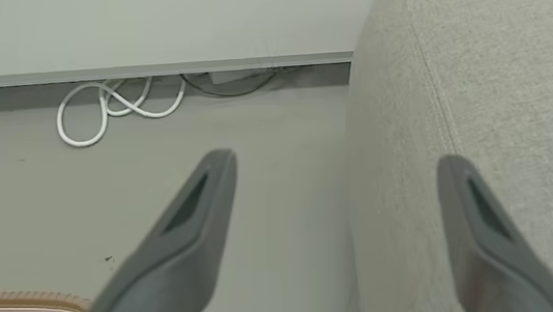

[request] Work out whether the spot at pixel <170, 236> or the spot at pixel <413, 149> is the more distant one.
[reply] spot at pixel <413, 149>
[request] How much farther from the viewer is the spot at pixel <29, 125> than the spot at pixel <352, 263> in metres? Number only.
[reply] 0.243
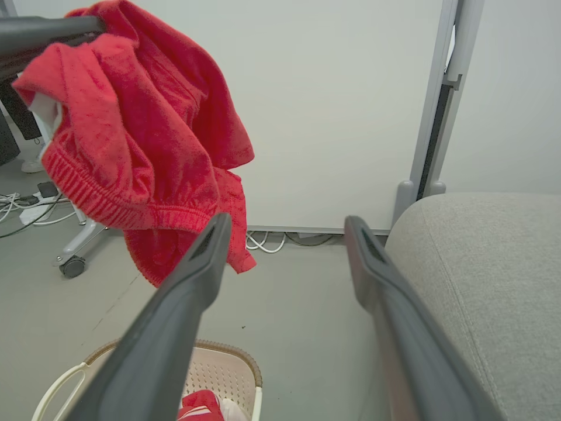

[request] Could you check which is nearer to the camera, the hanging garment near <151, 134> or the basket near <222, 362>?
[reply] hanging garment
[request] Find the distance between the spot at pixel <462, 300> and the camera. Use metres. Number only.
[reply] 0.290
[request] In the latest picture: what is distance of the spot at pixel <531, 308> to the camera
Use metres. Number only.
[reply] 0.253
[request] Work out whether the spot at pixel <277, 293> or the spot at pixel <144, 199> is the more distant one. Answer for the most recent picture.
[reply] spot at pixel <277, 293>
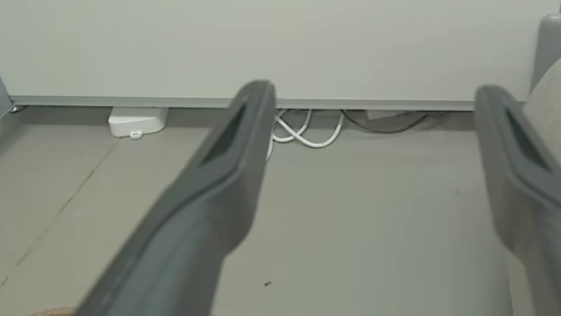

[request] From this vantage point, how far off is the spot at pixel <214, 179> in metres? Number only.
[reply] 0.084
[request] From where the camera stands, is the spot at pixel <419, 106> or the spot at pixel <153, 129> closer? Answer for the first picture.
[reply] spot at pixel <419, 106>
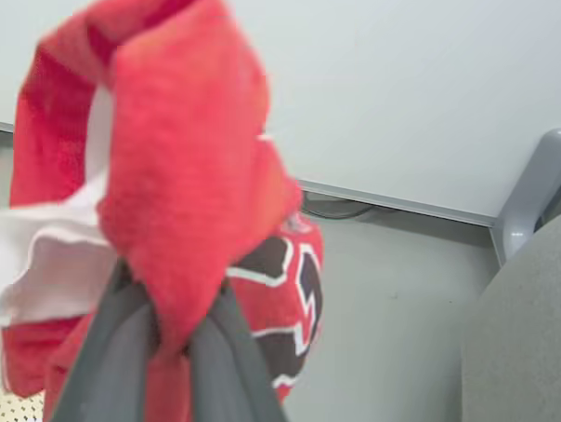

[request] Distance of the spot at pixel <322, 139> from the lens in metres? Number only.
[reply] 0.721
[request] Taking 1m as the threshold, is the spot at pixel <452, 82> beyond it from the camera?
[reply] Nope.
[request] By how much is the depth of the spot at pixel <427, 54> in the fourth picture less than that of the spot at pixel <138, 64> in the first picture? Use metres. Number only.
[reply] 0.188
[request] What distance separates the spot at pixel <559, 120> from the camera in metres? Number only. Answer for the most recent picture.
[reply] 0.650
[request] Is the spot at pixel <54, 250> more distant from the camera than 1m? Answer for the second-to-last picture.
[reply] Nope.
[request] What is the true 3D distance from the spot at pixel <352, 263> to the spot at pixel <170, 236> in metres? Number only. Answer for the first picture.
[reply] 0.540
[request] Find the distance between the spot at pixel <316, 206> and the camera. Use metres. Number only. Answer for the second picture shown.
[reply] 0.819
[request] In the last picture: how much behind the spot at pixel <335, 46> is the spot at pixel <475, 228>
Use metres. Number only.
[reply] 0.243
